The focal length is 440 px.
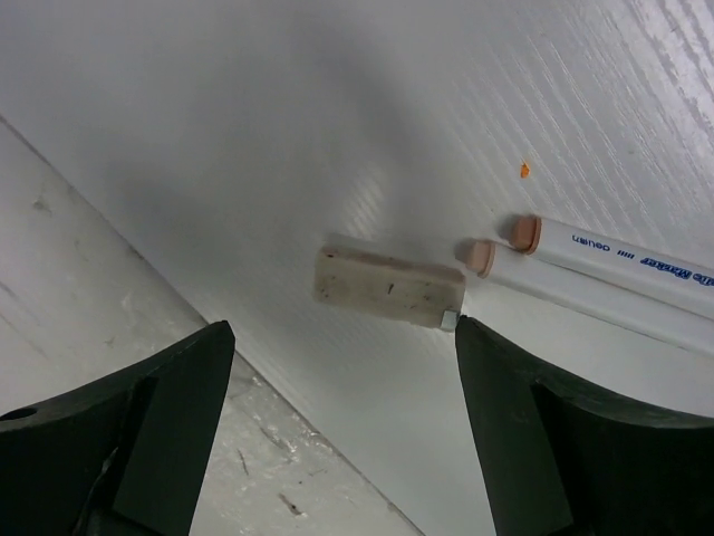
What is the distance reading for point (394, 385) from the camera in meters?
0.19

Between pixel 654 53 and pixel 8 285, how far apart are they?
269 millimetres

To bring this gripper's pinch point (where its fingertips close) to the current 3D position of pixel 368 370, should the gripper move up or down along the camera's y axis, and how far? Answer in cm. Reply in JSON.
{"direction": "down", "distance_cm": 2.3}

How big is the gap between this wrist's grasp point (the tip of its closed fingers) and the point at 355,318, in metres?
0.03

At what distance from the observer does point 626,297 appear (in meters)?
0.15

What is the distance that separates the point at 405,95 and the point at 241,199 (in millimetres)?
70

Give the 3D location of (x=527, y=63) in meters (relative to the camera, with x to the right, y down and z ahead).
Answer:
(0.049, -0.061, 0.127)

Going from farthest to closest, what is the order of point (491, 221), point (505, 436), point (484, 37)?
point (491, 221), point (484, 37), point (505, 436)

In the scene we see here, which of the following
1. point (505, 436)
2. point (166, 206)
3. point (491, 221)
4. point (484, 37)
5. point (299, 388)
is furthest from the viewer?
point (299, 388)

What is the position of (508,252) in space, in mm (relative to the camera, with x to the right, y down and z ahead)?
(51, -6, 151)

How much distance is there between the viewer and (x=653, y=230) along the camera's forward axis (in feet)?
0.47

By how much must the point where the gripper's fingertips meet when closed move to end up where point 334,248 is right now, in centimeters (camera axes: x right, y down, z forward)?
(-0.4, -2.8, 1.6)

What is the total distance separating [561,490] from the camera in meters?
0.07

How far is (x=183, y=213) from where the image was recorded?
0.566 ft

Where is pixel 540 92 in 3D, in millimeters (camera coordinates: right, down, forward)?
(54, -53, 130)

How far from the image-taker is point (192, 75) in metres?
0.15

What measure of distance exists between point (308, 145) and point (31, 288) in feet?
0.51

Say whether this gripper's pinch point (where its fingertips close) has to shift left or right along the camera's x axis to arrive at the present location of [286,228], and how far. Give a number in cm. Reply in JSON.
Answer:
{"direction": "left", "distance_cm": 2.2}

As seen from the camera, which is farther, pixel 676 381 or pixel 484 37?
pixel 676 381

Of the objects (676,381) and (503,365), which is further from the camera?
(676,381)

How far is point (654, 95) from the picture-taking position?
12.5 centimetres

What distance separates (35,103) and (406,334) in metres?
0.17

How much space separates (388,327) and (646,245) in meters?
0.10

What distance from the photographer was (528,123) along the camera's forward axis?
0.13 meters

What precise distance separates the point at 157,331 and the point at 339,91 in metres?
0.14

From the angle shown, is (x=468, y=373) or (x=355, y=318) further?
(x=355, y=318)

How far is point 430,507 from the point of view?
22.4 centimetres
